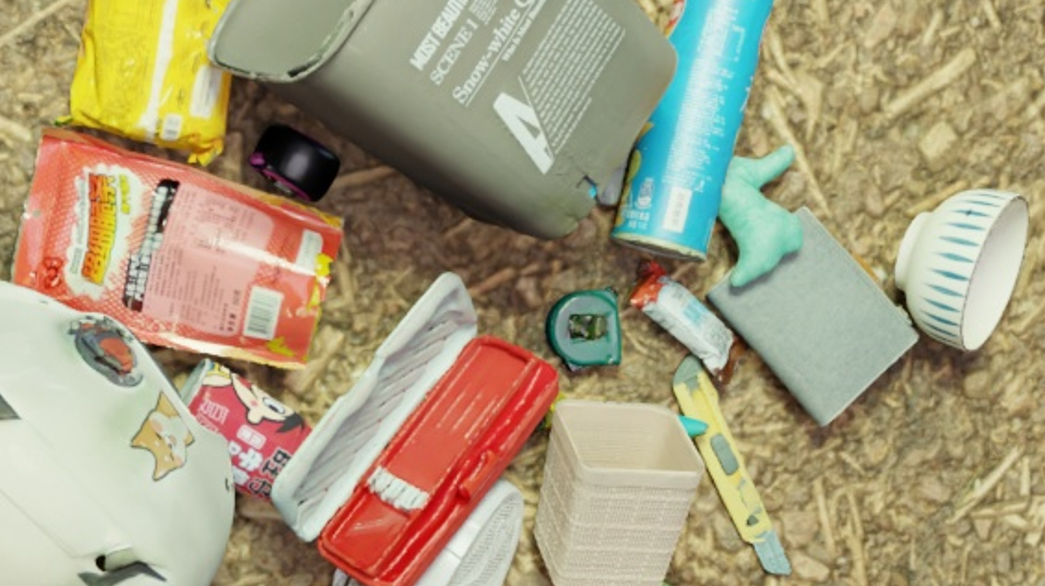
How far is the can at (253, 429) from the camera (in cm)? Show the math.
Edge pixels: (181, 385), (291, 458)
True size ≈ 8.9 cm
Apparent size = √((291 − 181)² + (458 − 385)²) = 132 px
Focal length ≈ 1700 px
Distance from the camera = focal length × true size / apparent size = 1700 × 8.9 / 132 = 114.6 cm
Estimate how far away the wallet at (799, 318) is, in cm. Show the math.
Edge pixels: (717, 283), (837, 417)
True size ≈ 13.1 cm
Apparent size = √((837 − 717)² + (417 − 283)²) = 180 px
Distance from the camera = focal length × true size / apparent size = 1700 × 13.1 / 180 = 123.7 cm
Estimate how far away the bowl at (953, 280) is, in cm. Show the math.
Edge pixels: (969, 189), (969, 351)
True size ≈ 11.8 cm
Apparent size = 351 − 189 = 162 px
Distance from the camera = focal length × true size / apparent size = 1700 × 11.8 / 162 = 123.8 cm
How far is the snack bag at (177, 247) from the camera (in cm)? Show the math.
Edge pixels: (23, 209), (322, 302)
True size ≈ 20.7 cm
Apparent size = √((322 − 23)² + (302 − 209)²) = 313 px
Distance from the camera = focal length × true size / apparent size = 1700 × 20.7 / 313 = 112.4 cm
